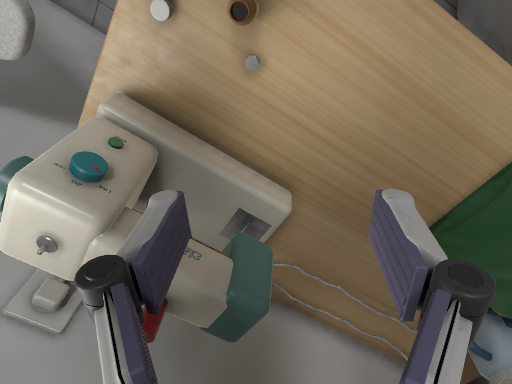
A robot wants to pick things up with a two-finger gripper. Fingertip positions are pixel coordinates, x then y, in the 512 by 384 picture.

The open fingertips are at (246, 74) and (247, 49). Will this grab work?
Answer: Yes

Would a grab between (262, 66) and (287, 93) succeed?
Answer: No

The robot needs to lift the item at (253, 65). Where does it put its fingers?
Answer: [[239, 55], [265, 68]]

